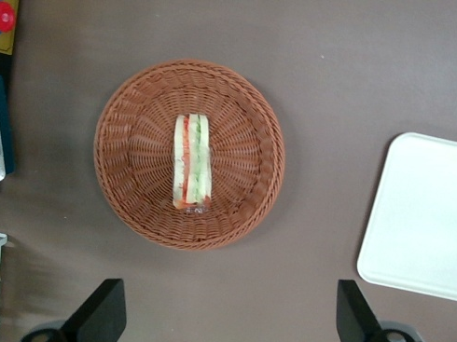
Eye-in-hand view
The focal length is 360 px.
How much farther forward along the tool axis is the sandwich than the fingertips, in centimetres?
It's 35.5 centimetres.
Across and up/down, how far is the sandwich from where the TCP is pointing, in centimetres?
Translate 8.2 centimetres left and 0.5 centimetres up.
